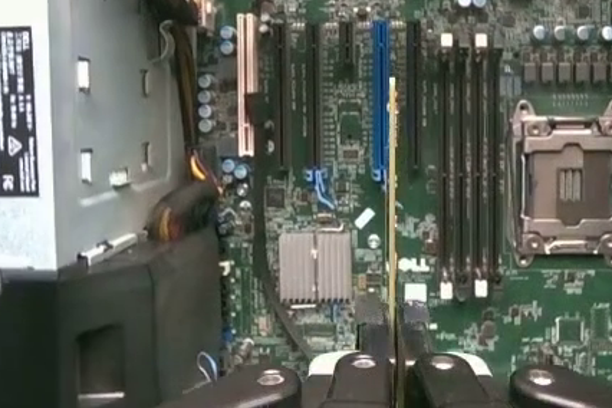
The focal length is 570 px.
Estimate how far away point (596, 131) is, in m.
0.345
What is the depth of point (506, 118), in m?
0.349
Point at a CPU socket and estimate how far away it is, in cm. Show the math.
Pixel: (572, 186)
Edges: (572, 117), (572, 253)
Span in pixels = 253 - 117 = 136 px
Physical span ~ 8.4 cm
Distance from the camera = focal length * physical span / span in pixels = 570 * 8.4 / 136 = 35.2 cm
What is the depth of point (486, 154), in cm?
34.8
